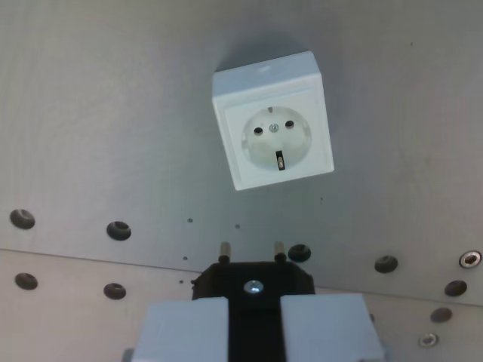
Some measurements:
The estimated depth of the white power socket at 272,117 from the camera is 26.6 centimeters.
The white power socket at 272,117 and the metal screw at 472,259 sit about 21.4 centimeters from each other.
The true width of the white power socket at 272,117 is 5.9 centimeters.
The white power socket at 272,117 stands 5.1 centimeters high.
